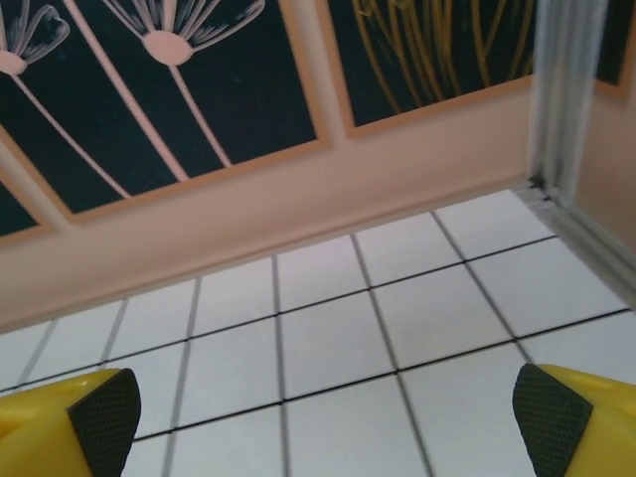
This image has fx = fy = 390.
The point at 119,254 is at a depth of fifty-one centimetres.
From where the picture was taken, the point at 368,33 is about thirty-nine centimetres away.
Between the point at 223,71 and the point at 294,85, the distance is seven centimetres.
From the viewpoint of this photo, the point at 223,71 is forty centimetres away.
